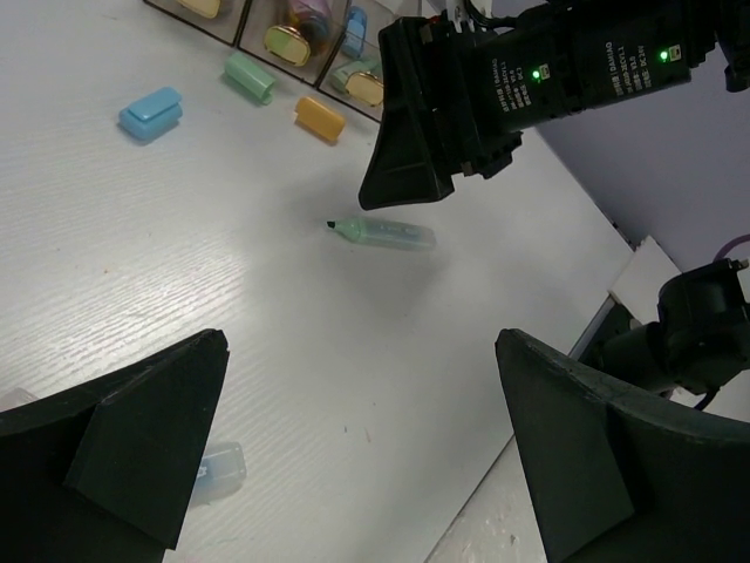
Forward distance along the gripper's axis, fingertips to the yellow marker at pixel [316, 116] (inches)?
In the gripper's forward direction, the gap from the tips to the yellow marker at pixel [316, 116] measures 11.2 in.
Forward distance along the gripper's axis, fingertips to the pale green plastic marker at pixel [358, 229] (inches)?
In the gripper's forward direction, the gap from the tips to the pale green plastic marker at pixel [358, 229] measures 7.5 in.
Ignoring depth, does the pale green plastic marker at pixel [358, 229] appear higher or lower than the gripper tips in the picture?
In the picture, the pale green plastic marker at pixel [358, 229] appears higher than the gripper tips.
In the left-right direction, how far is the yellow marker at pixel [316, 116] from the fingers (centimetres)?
The side offset from the fingertips to the yellow marker at pixel [316, 116] works out to 4.7 cm to the left.
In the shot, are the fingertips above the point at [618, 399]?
Yes.
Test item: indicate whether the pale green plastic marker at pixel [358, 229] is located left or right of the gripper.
The lateral correction needed for the pale green plastic marker at pixel [358, 229] is to the left.
